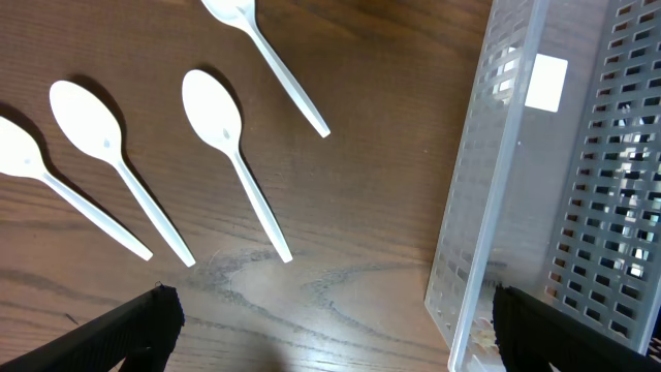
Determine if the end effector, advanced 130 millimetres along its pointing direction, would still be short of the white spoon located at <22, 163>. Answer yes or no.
Yes
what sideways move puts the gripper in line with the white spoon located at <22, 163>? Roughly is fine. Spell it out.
Left two hundred thirty-six millimetres
